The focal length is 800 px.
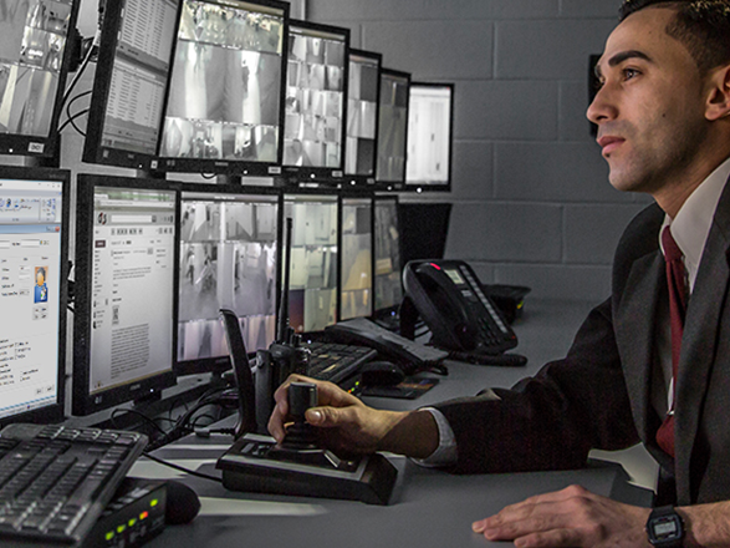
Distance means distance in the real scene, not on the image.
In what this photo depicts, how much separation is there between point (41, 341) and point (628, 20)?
104 cm

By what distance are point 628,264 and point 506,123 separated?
2322mm

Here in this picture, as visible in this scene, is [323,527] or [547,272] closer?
[323,527]

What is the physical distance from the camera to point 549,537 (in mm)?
901

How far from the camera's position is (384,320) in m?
2.47

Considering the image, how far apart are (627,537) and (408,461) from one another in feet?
1.22

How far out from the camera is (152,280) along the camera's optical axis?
1.44m

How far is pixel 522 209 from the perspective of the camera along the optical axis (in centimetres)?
356

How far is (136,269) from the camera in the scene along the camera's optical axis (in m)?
1.39

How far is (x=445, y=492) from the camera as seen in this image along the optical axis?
1090 millimetres

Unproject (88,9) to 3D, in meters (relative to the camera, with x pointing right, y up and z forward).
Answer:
(-0.60, 0.57, 1.73)

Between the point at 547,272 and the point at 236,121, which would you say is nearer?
the point at 236,121

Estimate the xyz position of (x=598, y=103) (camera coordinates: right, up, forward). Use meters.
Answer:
(0.38, 0.27, 1.28)

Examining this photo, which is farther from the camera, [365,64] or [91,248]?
[365,64]

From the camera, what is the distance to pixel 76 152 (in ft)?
5.63

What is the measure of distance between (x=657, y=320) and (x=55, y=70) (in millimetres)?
1020

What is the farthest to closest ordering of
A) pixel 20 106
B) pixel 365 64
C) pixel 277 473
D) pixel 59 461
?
pixel 365 64 > pixel 20 106 > pixel 277 473 > pixel 59 461

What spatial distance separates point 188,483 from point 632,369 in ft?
2.23

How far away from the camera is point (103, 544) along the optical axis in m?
0.77

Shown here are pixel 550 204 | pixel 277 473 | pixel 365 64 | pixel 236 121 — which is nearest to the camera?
pixel 277 473

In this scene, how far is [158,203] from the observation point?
4.78 feet

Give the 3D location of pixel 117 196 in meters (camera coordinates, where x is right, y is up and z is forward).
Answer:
(-0.42, 0.13, 1.34)

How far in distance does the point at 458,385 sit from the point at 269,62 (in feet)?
2.81
